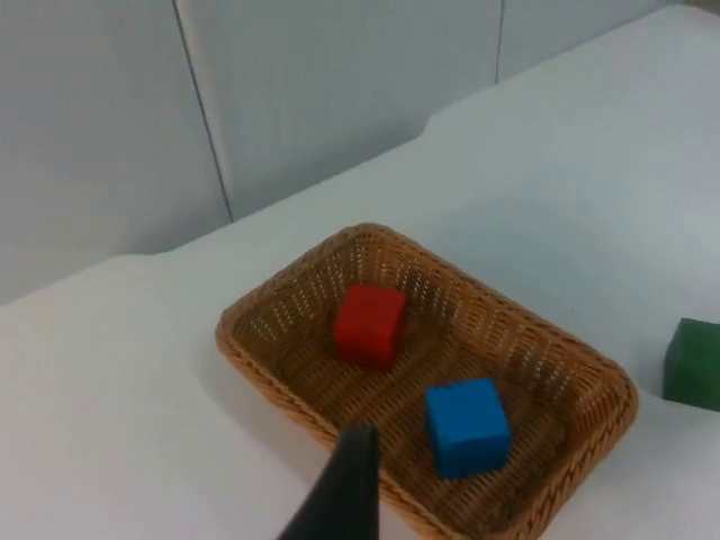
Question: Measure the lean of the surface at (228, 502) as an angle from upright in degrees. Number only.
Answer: 90

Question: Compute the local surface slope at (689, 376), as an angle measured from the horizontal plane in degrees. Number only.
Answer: 90

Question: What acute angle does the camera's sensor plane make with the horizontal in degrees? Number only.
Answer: 45

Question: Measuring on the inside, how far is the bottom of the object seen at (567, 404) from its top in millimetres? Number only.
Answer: 56

